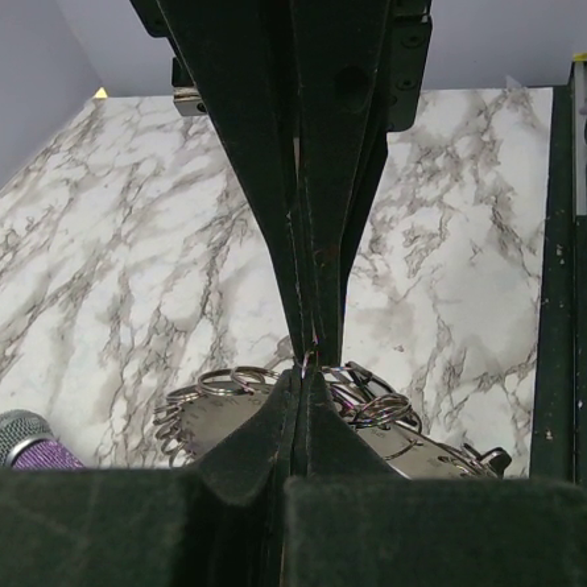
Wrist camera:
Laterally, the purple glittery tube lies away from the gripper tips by eight inches left.
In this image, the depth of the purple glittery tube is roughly fifteen inches.
